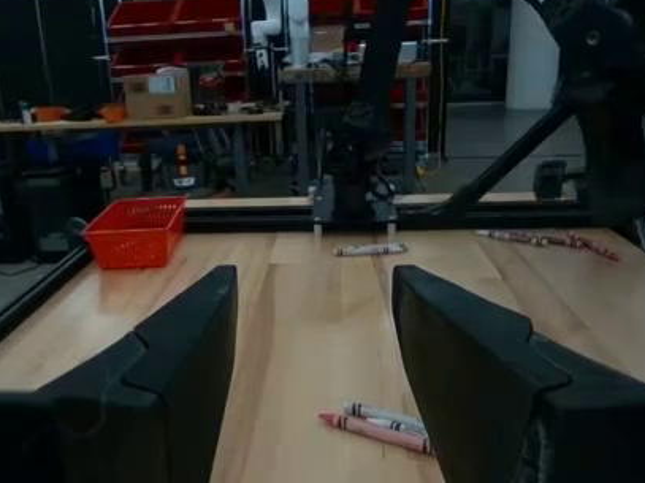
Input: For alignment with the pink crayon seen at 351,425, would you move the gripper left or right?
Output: Right.
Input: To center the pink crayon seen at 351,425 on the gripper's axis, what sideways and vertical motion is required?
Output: 1.6 inches to the right, 8.7 inches down.
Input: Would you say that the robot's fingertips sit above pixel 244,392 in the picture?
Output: Yes.
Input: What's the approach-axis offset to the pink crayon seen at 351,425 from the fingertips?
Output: Roughly 7.7 inches.
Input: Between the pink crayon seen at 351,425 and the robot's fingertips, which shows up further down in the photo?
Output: The pink crayon seen at 351,425.
